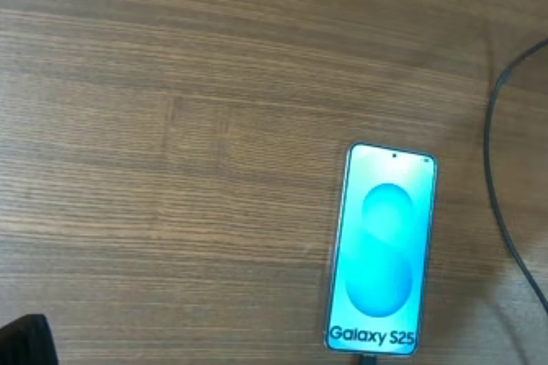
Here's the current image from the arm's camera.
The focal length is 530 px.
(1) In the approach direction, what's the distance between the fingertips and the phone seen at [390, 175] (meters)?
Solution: That'd be 0.270 meters.
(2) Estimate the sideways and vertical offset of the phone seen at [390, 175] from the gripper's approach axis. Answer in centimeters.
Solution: You'd move 5.3 centimeters right and 11.2 centimeters down.
